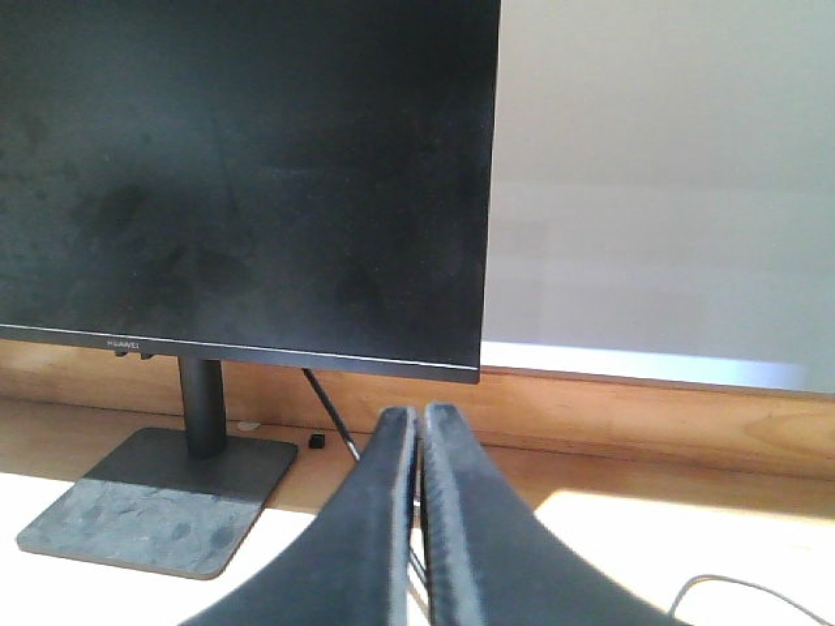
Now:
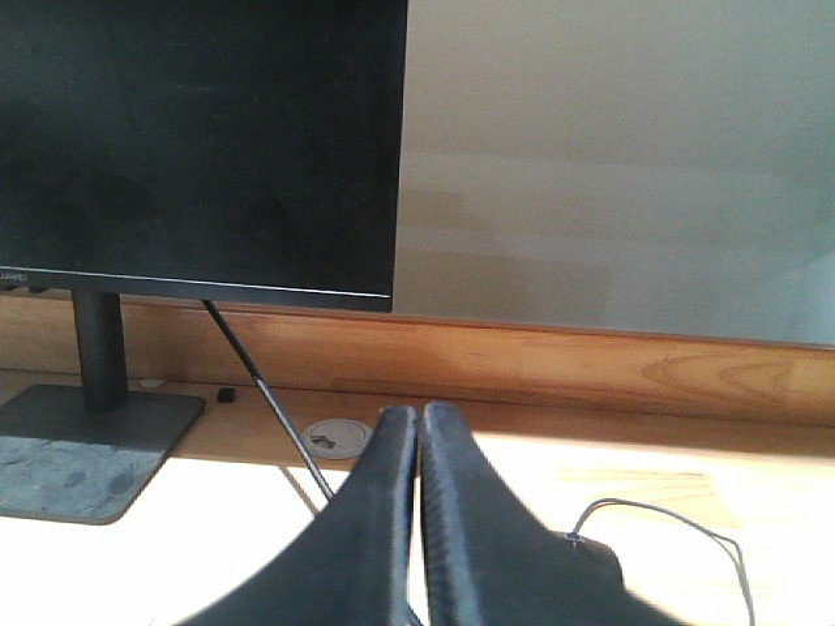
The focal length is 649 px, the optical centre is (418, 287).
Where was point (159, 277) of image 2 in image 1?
[257, 346]
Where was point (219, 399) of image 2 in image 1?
[311, 446]
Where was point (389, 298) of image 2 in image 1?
[476, 369]
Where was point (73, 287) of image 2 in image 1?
[180, 354]
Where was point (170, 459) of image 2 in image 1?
[265, 511]
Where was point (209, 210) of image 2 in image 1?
[303, 284]
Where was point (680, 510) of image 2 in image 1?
[785, 588]
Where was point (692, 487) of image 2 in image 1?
[798, 561]
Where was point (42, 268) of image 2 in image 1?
[152, 336]
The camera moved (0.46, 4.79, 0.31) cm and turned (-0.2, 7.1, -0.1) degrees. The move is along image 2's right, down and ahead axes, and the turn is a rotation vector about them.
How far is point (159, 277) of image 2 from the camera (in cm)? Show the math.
Same point in image 1: (257, 346)
Lens distortion: small
Corrected for the turn = (257, 346) rotated by (0.2, -7.1, 0.1) degrees = (168, 346)
Shift in y = 346 − 277 = 69 px
Pixels from centre = 346 − 287 = 59 px
Depth = (focal length × move down − pixels from centre × move ahead) ÷ shift = (649 × 4.79 − 59 × 0.31) ÷ 69 = (3108.71 − 18.29) ÷ 69 = 3090.42 ÷ 69 = 44.8 cm
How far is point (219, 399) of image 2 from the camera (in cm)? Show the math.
Same point in image 1: (311, 446)
Lens distortion: small
Corrected for the turn = (311, 446) rotated by (0.2, -7.1, 0.1) degrees = (226, 448)
Shift in y = 448 − 399 = 49 px
Pixels from centre = 448 − 287 = 161 px
Depth = (focal length × move down − pixels from centre × move ahead) ÷ shift = (649 × 4.79 − 161 × 0.31) ÷ 49 = (3108.71 − 49.91) ÷ 49 = 3058.8 ÷ 49 = 62.4 cm
